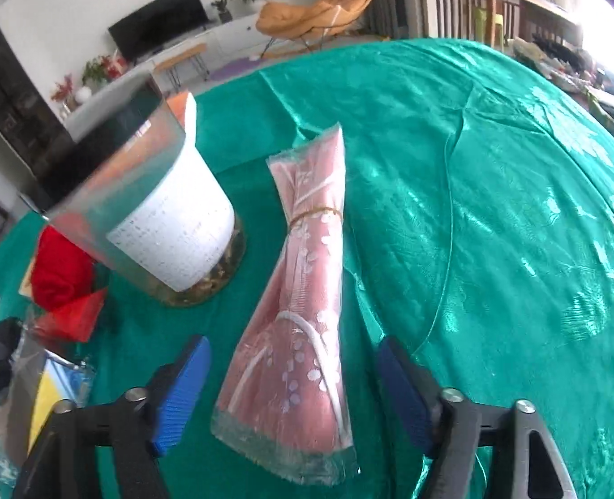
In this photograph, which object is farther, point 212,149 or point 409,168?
point 212,149

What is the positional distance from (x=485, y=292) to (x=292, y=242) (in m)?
0.104

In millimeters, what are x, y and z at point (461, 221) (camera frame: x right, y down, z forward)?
(93, -18, 148)

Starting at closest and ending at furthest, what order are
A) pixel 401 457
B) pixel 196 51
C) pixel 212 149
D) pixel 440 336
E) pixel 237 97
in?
pixel 401 457 < pixel 440 336 < pixel 212 149 < pixel 237 97 < pixel 196 51

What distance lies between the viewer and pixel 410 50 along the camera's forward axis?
315 mm

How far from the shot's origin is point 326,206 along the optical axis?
128mm

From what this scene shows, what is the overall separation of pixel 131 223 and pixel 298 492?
138mm

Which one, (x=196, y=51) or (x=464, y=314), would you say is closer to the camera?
(x=464, y=314)

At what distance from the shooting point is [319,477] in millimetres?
78

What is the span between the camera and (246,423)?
99mm

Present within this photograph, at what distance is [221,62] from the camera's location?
1.945 meters

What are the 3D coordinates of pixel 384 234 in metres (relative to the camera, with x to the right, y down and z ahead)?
(0.043, -0.009, 0.150)

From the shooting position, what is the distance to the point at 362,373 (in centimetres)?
11.5

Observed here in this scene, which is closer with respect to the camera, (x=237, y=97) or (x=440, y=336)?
(x=440, y=336)

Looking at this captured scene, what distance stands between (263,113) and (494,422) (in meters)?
0.297

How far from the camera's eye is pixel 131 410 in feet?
0.189

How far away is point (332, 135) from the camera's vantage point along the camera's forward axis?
6.50 inches

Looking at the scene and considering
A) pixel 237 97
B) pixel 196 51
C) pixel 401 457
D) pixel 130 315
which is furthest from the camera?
pixel 196 51

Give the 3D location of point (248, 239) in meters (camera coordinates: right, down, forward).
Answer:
(-0.036, -0.006, 0.172)

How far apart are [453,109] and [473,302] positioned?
191 millimetres

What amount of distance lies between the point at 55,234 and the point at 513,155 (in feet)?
1.243

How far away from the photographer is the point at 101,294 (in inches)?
5.79

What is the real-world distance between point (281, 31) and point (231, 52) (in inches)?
36.28
